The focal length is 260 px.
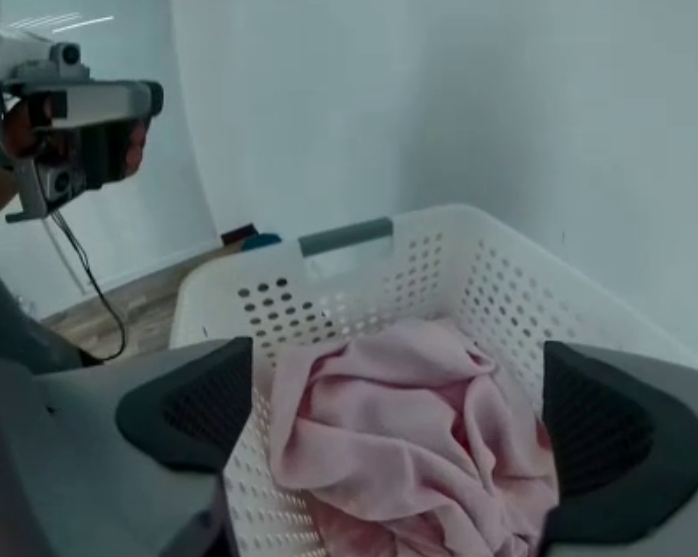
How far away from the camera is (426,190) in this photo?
0.45m

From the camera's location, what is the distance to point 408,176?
46.9 centimetres

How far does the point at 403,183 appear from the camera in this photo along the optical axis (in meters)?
0.49

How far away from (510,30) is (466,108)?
125 mm

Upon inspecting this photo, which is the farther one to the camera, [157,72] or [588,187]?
[157,72]

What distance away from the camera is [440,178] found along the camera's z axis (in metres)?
0.41

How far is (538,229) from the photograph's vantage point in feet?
1.00

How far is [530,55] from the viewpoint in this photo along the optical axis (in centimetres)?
19.3

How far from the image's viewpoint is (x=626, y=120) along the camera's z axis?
15.1 cm

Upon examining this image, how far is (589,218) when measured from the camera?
241 mm

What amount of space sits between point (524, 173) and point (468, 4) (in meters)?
0.25

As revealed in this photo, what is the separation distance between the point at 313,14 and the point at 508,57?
537mm

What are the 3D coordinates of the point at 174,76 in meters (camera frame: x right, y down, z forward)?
(-1.069, -1.079, 1.124)

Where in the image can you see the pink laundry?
(412,464)

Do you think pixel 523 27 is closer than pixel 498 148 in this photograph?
Yes

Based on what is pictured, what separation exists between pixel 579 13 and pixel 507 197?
0.848 feet

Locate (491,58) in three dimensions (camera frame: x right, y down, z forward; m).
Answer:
(0.182, -0.278, 0.232)
